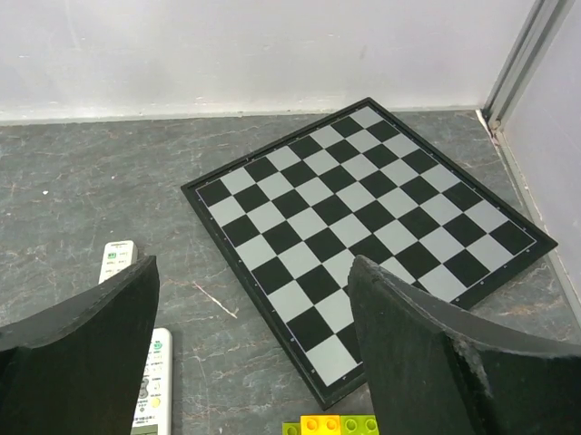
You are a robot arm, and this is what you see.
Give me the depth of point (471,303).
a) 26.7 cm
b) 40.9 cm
b
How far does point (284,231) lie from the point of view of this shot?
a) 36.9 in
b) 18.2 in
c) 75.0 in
b
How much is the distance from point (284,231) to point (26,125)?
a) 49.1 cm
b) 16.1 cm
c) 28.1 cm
a
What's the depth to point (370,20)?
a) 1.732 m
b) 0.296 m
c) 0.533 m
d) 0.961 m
c
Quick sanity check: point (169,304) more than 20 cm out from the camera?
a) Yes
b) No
a
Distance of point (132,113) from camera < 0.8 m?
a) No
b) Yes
b
